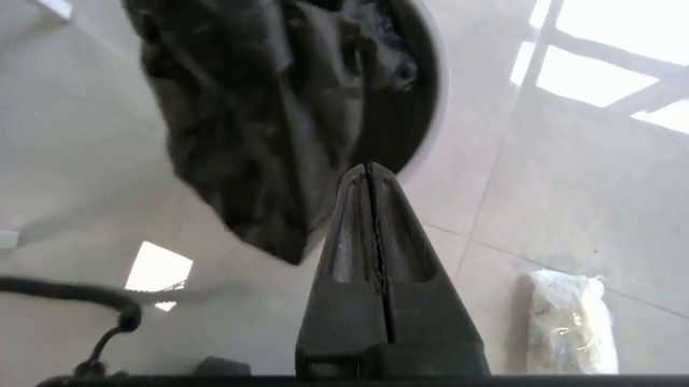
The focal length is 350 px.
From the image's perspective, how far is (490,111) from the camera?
20.87 inches

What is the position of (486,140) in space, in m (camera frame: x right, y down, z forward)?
(0.217, -0.080, 0.528)

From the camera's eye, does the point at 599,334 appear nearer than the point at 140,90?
Yes

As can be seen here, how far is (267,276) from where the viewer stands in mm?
539

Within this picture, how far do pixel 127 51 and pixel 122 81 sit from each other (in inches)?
1.96

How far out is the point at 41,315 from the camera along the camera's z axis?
0.546 meters

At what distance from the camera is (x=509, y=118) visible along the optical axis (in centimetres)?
52.7

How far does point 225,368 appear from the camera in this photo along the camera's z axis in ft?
1.678

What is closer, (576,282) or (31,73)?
(576,282)

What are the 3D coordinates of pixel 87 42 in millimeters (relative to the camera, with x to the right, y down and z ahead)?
(-408, -241, 548)

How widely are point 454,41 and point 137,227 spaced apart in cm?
58.0

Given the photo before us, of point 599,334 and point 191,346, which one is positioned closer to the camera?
point 599,334

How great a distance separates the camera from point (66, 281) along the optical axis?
547 millimetres

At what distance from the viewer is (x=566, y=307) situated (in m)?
0.445

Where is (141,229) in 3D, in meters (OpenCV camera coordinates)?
(-0.319, 0.058, 0.547)

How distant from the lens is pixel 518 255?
0.512 m

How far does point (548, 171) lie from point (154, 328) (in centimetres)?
64.7

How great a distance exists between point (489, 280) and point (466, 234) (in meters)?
0.074

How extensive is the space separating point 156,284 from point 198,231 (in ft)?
0.351

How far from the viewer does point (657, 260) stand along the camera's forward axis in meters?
0.492

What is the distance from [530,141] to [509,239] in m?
0.151
